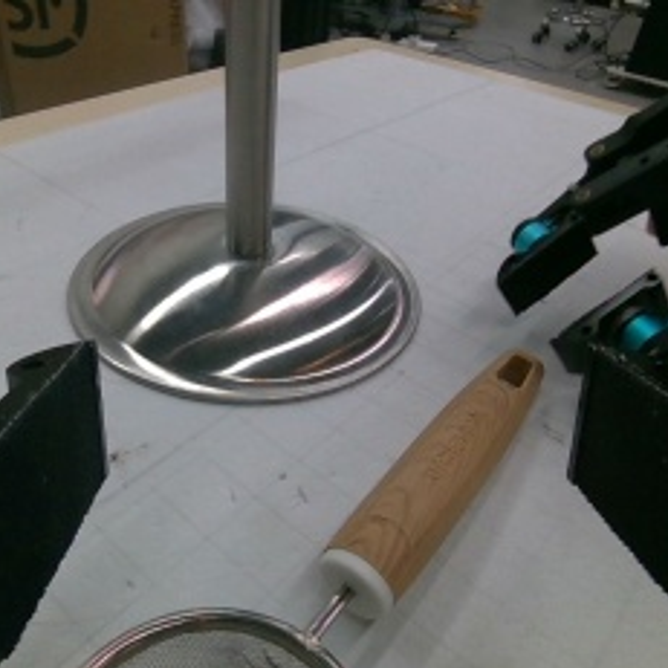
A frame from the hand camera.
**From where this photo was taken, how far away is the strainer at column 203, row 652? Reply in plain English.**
The scene depth at the strainer at column 203, row 652 is 14.9 centimetres.

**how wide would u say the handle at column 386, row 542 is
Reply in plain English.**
In reality, the handle at column 386, row 542 is 2.1 centimetres wide.

